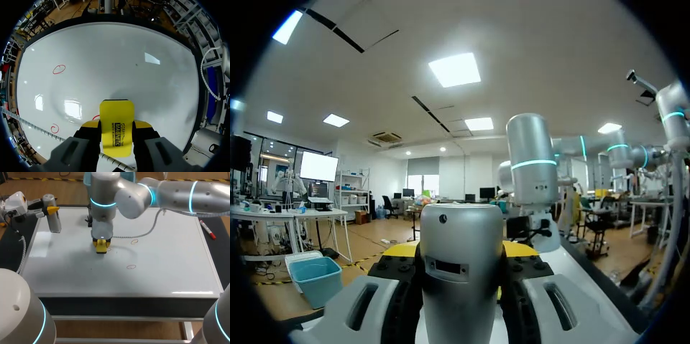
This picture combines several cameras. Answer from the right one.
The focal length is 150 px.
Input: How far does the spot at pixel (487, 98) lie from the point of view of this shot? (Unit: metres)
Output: about 2.386 m
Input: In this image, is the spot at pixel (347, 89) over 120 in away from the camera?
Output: no
